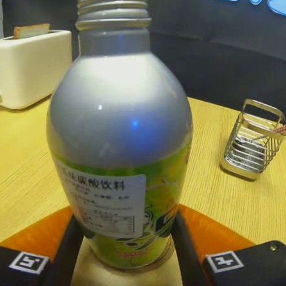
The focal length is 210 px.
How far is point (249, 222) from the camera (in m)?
0.20
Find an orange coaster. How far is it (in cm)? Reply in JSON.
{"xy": [38, 235], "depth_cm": 9.3}
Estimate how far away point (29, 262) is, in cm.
6.2
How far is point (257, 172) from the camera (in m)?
0.25
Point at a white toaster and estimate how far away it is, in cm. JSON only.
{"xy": [26, 70], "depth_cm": 37.3}
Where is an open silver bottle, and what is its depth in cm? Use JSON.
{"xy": [120, 110], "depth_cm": 6.7}
